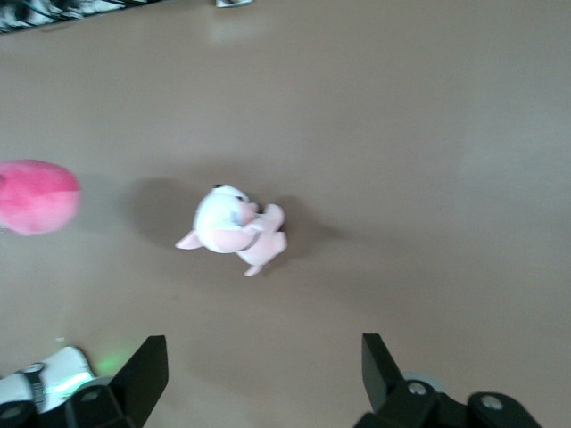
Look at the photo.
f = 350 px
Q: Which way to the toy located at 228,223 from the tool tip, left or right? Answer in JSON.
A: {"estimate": "left"}
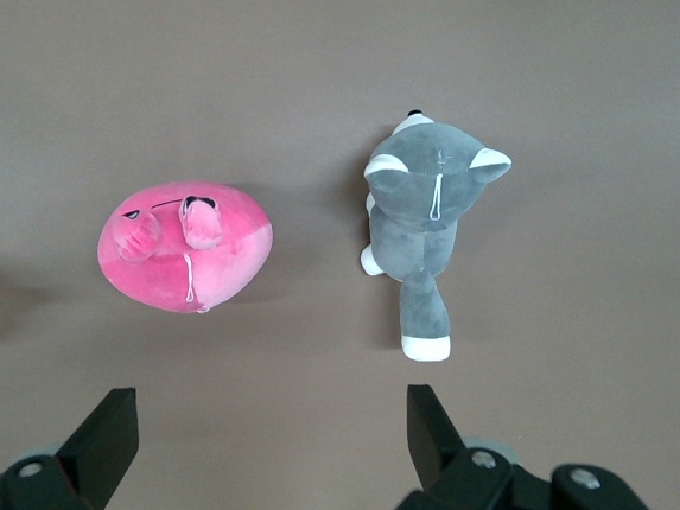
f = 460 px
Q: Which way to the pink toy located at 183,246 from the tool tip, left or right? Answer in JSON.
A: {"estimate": "left"}
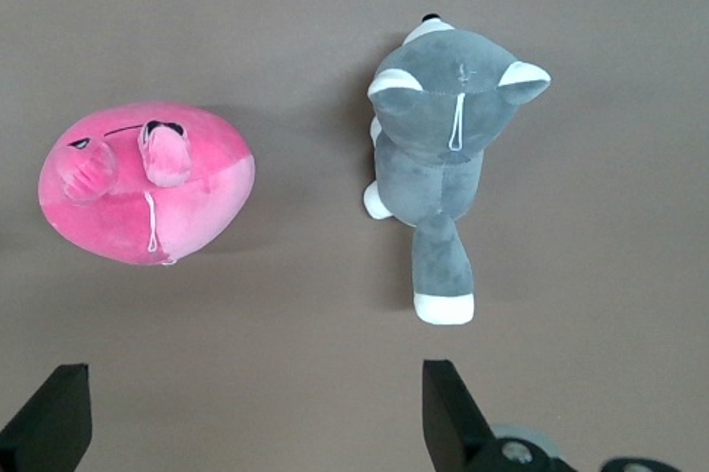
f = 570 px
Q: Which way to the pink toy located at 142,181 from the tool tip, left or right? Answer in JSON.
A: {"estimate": "left"}
